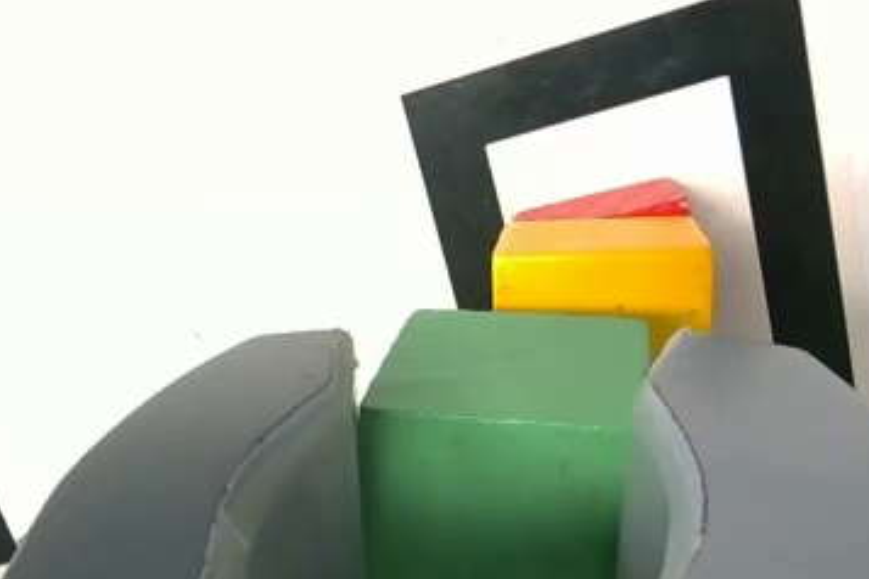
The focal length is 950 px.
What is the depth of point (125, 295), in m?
0.285
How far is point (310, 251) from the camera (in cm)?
26.9
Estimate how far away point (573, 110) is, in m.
0.241
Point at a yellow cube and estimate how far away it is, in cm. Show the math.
Location: (604, 278)
Endpoints: (495, 285), (711, 285)
Size in pixels = 711 - 495 = 216 px
Actual size ~ 3.9 cm
Depth = focal length * actual size / size in pixels = 950 * 3.9 / 216 = 17.2 cm
